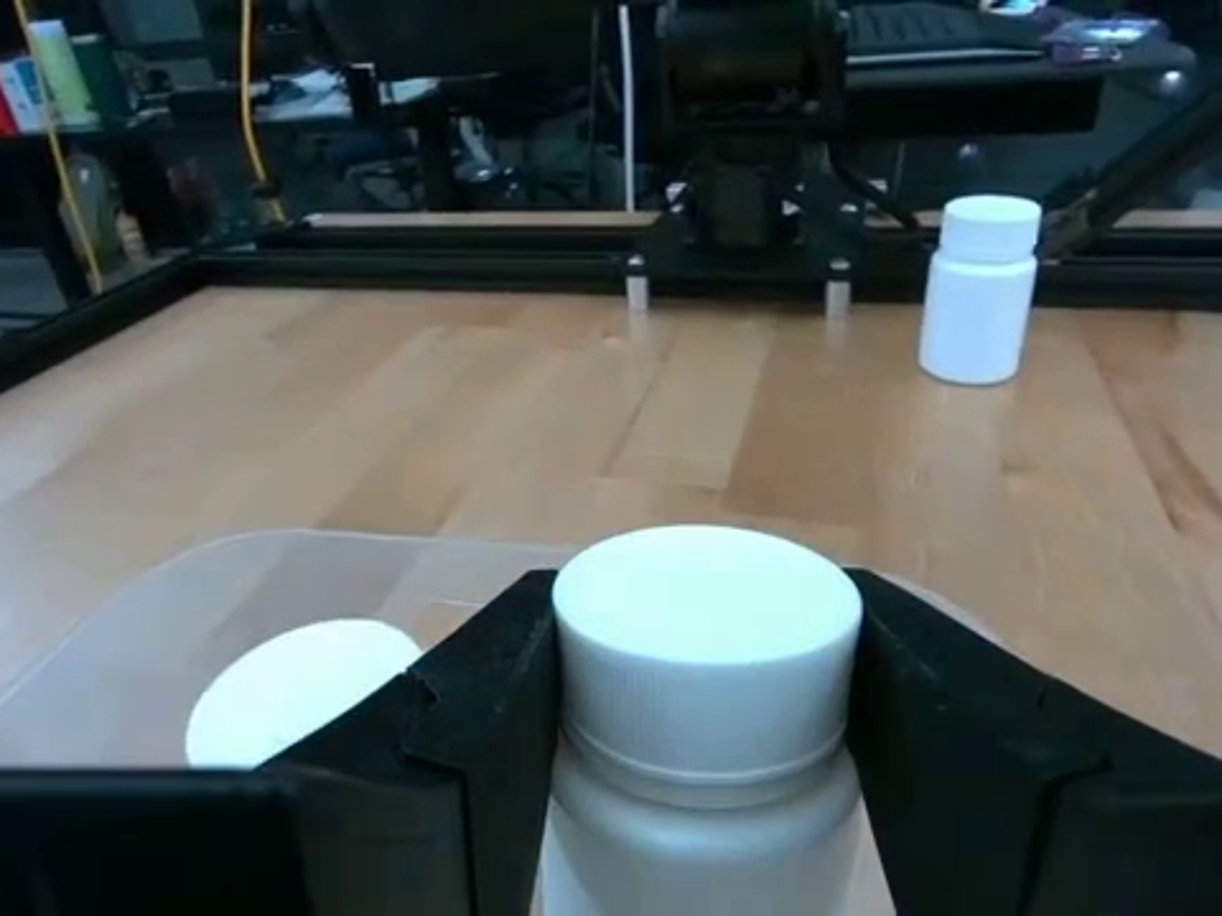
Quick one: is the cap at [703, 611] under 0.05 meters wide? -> Yes
